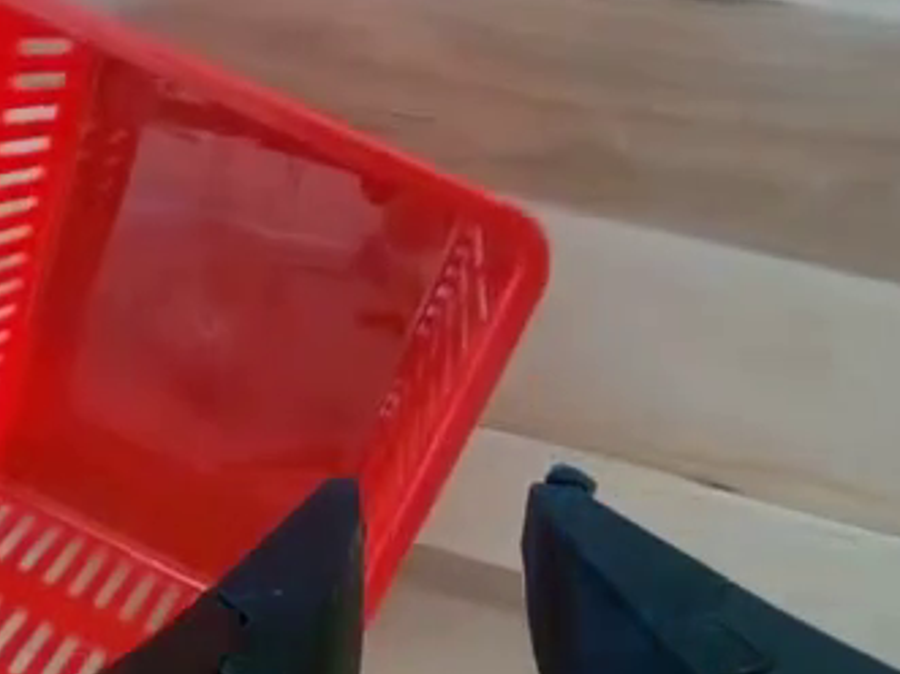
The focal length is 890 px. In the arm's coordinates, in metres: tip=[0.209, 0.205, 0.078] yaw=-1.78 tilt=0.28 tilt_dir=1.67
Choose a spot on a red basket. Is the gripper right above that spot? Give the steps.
Red basket: at (169, 308)
Spot straight below the gripper: (489, 394)
Error right in the picture: about -0.078 m
Error up in the picture: about -0.012 m (measured parallel to the ground, though from here the point appears above the landing spot)
Picture right, in the arm's axes = (cos(yaw), sin(yaw)) = (cos(-1.78), sin(-1.78)) = (-0.208, -0.978)
Picture up, in the arm's axes = (-sin(yaw), cos(yaw)) = (0.978, -0.208)
Move = error right * picture right + error up * picture up = -0.078 * (-0.208, -0.978) + (-0.012) * (0.978, -0.208) = (0.004, 0.079) m
Goal = tip + move = (0.209, 0.205) + (0.004, 0.079) = (0.213, 0.284) m
Length of the move = sqrt(0.004^2 + 0.079^2) = 0.079 m
Lined up (within 0.02 m)? 0.079 >= 0.02, so no
